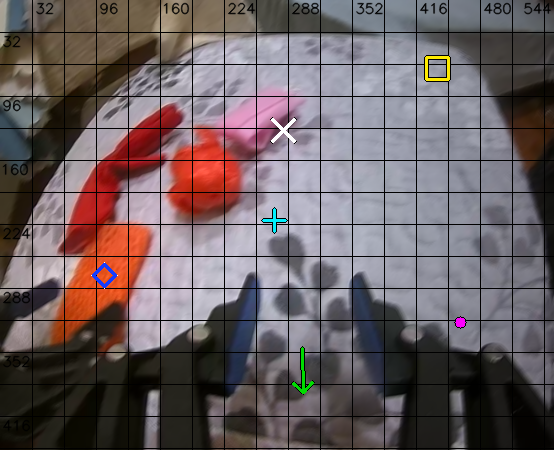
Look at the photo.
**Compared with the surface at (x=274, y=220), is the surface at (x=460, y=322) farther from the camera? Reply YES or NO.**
NO

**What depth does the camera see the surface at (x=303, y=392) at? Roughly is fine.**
Along the camera's viewing axis, the surface at (x=303, y=392) is 14 cm out.

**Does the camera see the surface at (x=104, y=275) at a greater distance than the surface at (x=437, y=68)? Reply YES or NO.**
NO

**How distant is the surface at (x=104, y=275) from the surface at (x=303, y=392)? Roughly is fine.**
The real-world distance between the surface at (x=303, y=392) and the surface at (x=104, y=275) is approximately 17 cm.

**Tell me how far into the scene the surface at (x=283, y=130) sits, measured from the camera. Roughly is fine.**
The estimated depth of the surface at (x=283, y=130) from the camera is 25 cm.

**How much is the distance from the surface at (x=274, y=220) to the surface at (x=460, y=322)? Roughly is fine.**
The distance from the surface at (x=274, y=220) to the surface at (x=460, y=322) is 15 cm.

